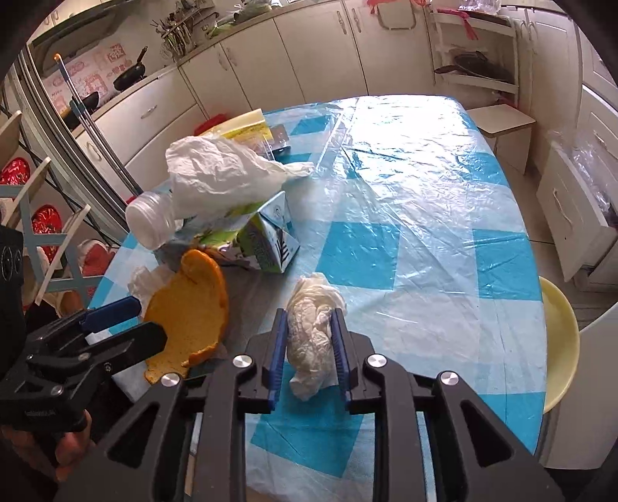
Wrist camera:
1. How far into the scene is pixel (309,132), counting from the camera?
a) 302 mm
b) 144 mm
a
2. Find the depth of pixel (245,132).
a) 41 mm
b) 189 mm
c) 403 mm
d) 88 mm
b
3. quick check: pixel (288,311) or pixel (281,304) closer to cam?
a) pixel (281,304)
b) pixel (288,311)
b
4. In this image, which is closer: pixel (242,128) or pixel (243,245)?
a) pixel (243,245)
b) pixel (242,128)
a
